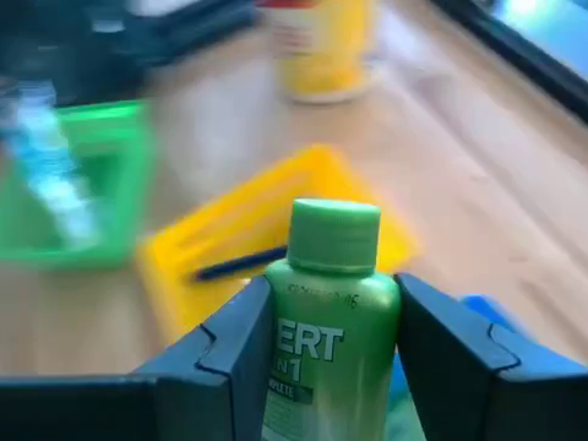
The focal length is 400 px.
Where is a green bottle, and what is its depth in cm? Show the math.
Position in the image: (322, 305)
Opposite edges: (275, 319), (399, 321)
Apparent size = √((399 − 275)² + (321 − 319)²) = 124 px
True size ≈ 2.8 cm
Distance from the camera = focal length × true size / apparent size = 400 × 2.8 / 124 = 9.0 cm
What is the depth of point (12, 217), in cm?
32.0
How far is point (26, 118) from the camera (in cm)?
32.9
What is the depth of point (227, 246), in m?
0.306
